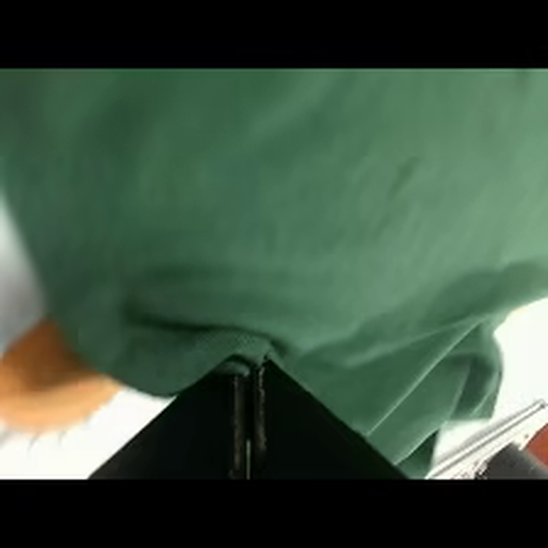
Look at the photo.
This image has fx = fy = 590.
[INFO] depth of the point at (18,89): 100 mm
